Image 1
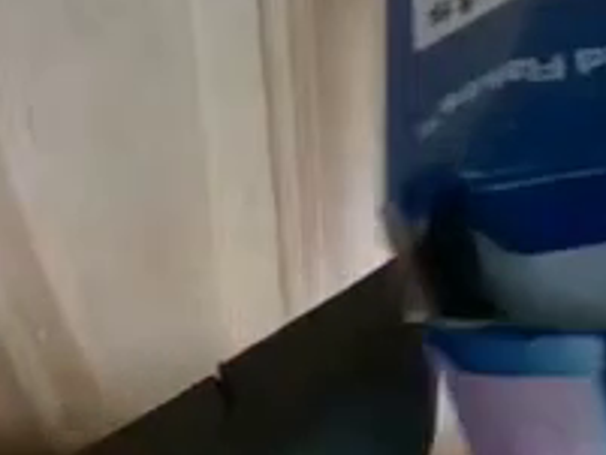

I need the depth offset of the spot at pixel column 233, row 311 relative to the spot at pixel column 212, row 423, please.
The spot at pixel column 233, row 311 is farther by 0.163 meters.
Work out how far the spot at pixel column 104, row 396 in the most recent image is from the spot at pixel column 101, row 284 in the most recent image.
Roughly 0.037 meters in a straight line.
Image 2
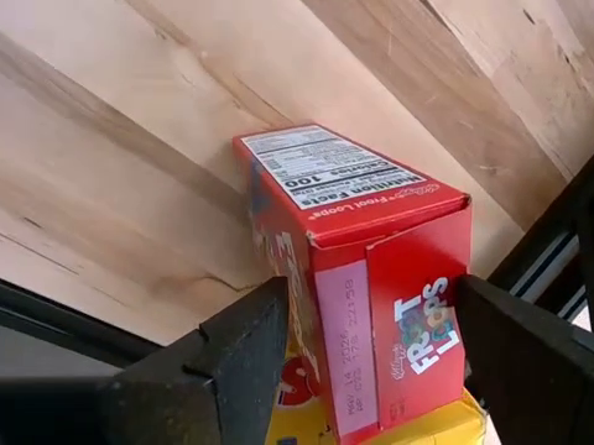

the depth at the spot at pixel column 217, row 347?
That's 0.067 meters.
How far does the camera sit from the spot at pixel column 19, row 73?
Somewhere near 0.169 meters.
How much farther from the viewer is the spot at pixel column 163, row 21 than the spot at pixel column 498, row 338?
Close to 0.092 meters.
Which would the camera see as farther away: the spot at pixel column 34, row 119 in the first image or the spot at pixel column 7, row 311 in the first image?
I'd go with the spot at pixel column 7, row 311 in the first image.
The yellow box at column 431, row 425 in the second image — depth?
Looks like 0.118 meters.
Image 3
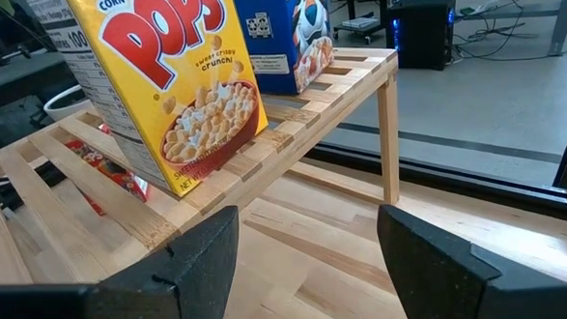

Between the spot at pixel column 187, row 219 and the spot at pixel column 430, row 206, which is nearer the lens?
The spot at pixel column 187, row 219 is closer.
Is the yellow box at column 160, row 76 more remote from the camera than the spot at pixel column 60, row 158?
nope
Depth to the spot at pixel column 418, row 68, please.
2.506 meters, roughly.
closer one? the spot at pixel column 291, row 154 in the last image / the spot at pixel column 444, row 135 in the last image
Should be the spot at pixel column 291, row 154 in the last image.
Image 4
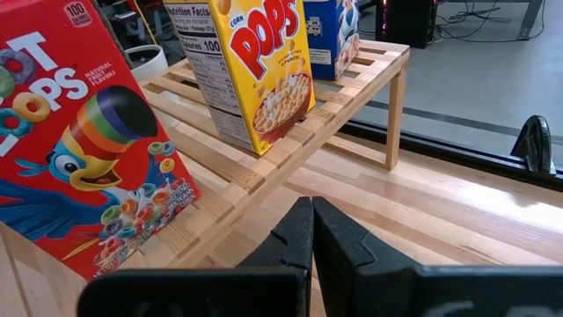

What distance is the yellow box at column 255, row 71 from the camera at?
It's about 0.174 meters away.
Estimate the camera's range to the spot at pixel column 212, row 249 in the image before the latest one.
0.075 meters or so.
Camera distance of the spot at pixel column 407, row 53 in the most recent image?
Roughly 0.299 meters.
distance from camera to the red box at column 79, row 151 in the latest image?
The red box at column 79, row 151 in the latest image sits about 0.119 meters away.
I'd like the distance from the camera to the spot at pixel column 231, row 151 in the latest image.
0.216 meters or so.
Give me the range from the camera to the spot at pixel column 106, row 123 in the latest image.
The camera is 0.123 meters from the spot at pixel column 106, row 123 in the latest image.
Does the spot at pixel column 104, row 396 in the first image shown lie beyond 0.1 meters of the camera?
yep
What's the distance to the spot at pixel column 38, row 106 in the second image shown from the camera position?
About 0.174 meters.
